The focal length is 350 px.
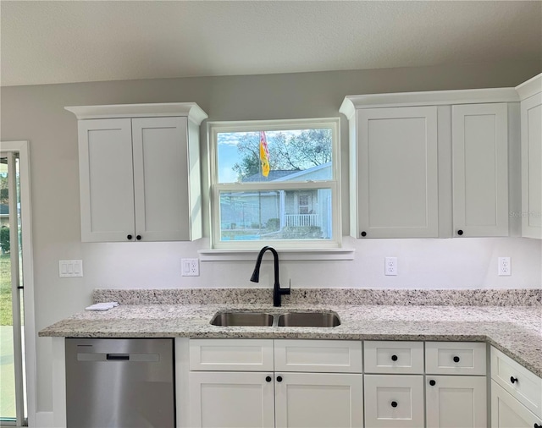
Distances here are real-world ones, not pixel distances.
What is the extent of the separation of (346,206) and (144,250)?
1457 millimetres

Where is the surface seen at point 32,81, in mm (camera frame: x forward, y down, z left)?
(2438, -933, 1678)

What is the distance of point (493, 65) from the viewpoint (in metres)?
2.29

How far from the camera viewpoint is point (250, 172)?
250cm

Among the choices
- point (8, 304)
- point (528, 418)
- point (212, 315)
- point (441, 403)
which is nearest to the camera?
point (528, 418)

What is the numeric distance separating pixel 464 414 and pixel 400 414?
0.32 meters

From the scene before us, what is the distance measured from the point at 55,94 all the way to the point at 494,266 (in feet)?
10.7

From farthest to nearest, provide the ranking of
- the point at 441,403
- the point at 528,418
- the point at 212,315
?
the point at 212,315 > the point at 441,403 > the point at 528,418

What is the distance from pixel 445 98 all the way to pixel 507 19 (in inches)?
18.7

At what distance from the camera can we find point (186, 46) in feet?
6.75

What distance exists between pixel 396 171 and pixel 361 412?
4.41 feet

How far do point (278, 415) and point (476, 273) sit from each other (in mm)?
1569

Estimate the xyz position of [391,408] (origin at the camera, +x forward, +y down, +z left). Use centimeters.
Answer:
(179, 101, -63)

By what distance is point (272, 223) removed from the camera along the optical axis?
2484 millimetres

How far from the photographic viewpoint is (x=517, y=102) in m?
2.03

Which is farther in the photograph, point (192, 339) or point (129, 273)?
point (129, 273)

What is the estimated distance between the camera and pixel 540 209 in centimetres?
189

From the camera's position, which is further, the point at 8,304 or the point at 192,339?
the point at 8,304

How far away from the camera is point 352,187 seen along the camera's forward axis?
2252mm

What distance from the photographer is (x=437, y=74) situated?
2328 mm

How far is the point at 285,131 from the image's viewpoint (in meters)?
2.47

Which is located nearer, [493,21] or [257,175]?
[493,21]

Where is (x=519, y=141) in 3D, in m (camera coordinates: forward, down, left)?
(2.02, -0.42, -1.45)
